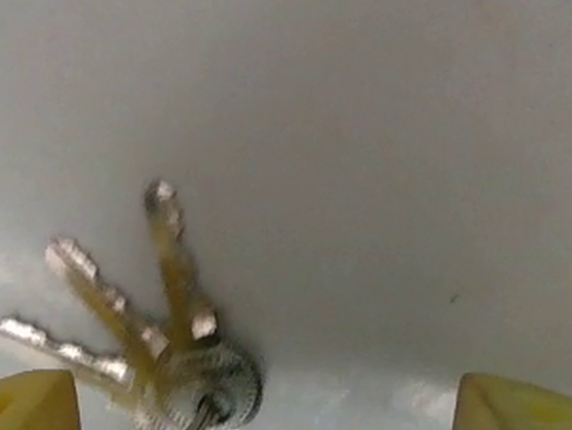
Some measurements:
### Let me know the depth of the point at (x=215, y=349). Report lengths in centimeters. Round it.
12 cm.

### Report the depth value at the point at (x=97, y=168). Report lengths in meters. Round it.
0.11 m.

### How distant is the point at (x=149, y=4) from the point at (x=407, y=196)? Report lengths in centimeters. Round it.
5 cm.

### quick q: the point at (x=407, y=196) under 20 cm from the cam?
Yes.

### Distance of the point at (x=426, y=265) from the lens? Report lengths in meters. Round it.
0.11 m.

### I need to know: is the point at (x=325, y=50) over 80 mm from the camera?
Yes.

